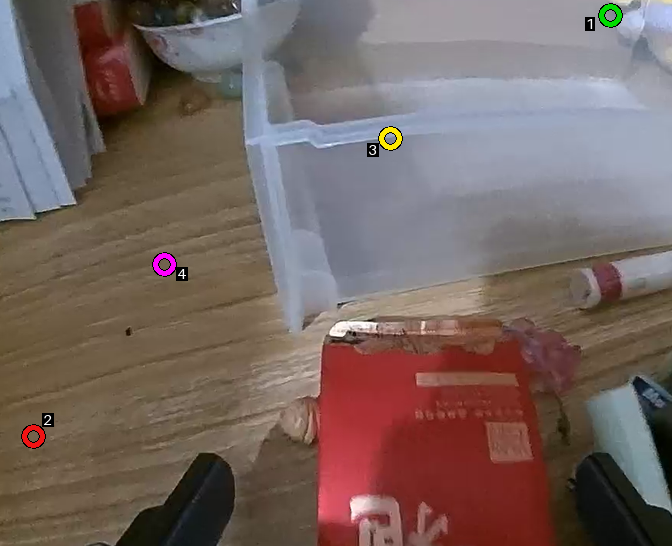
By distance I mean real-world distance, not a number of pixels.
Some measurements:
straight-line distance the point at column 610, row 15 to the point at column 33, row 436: 373 millimeters
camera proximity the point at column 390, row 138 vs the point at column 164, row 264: the point at column 390, row 138
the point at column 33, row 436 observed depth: 138 millimeters
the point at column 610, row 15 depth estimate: 235 millimeters
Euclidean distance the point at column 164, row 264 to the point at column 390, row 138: 115 millimeters
